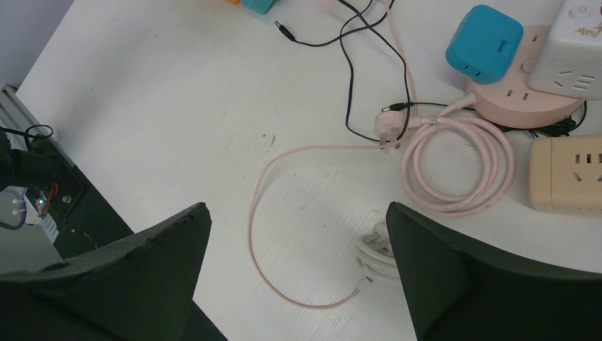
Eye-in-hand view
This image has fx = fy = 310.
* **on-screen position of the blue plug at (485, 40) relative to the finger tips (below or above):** Above.
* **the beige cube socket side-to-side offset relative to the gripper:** Right 20.7 centimeters.
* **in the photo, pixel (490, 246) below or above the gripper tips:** Below.
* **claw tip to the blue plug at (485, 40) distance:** 25.9 centimeters.
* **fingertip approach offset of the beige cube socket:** 7.5 centimeters.
